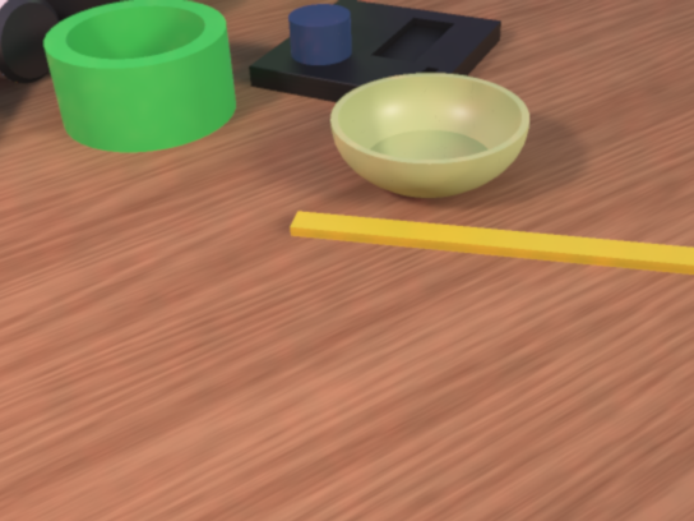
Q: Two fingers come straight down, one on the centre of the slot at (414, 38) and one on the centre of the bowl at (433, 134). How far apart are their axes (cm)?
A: 14.3 centimetres
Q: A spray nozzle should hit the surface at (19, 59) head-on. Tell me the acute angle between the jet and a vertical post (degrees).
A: 90 degrees
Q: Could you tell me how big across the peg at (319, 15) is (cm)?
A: 3.7 centimetres
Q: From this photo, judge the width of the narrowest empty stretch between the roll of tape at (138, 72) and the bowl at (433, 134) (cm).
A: 7.9 centimetres
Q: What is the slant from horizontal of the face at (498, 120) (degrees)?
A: 62 degrees
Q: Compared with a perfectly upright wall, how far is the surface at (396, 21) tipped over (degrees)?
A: 89 degrees
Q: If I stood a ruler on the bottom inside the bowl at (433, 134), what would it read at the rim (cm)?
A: 2.5 centimetres
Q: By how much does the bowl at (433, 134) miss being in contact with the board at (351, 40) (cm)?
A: 1.6 centimetres
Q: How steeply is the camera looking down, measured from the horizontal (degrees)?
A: 35 degrees
